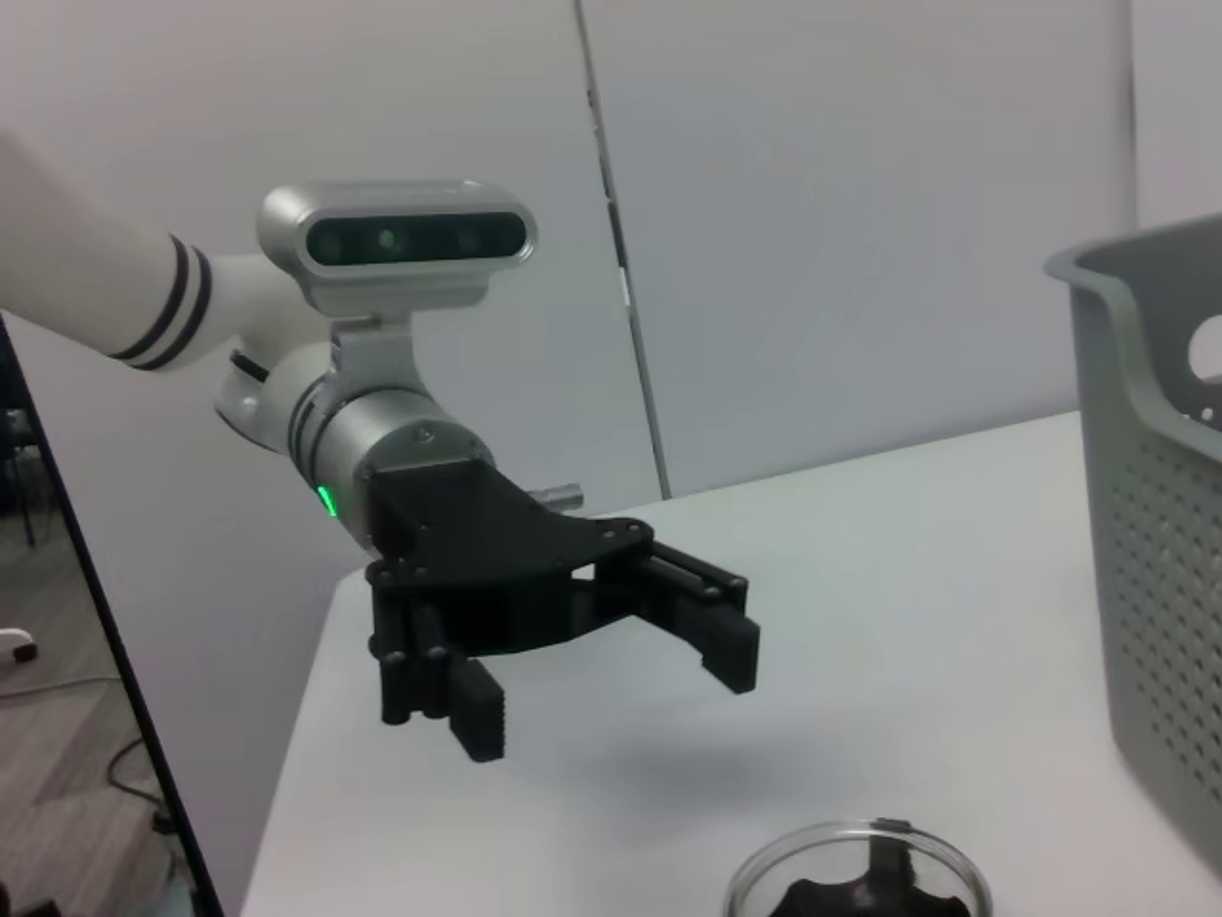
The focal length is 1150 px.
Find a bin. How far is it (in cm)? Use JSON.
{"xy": [1156, 480], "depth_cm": 36.1}
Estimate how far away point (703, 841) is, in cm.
45.0
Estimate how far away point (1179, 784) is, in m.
0.392
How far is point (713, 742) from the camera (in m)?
0.512
